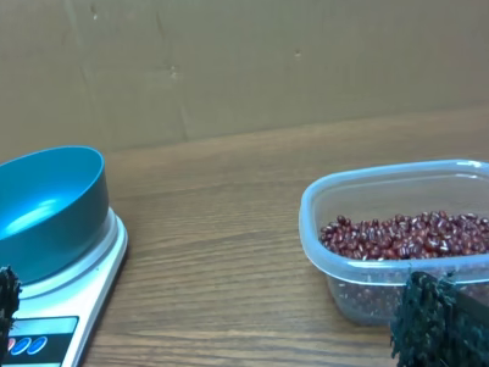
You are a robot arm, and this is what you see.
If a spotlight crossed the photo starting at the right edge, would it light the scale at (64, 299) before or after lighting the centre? after
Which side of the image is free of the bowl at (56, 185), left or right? right
